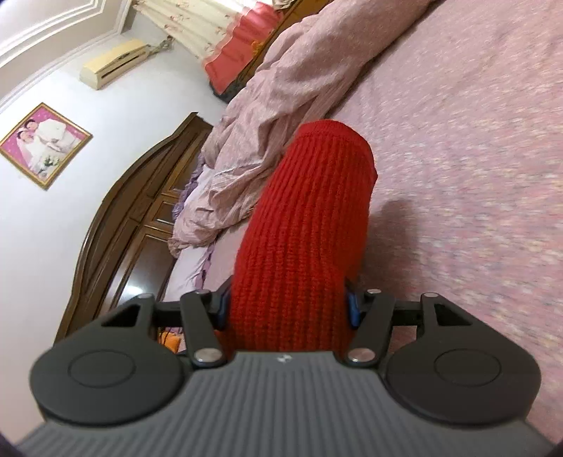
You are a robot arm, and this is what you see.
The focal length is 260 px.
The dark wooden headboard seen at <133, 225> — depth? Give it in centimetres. 138.2 centimetres
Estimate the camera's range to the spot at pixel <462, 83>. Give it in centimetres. 23.7 centimetres
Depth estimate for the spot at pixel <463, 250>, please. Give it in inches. 6.6 inches
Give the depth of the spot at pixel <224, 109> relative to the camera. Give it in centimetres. 237.8 centimetres
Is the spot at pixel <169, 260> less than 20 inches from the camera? No
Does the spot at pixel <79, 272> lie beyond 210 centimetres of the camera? No
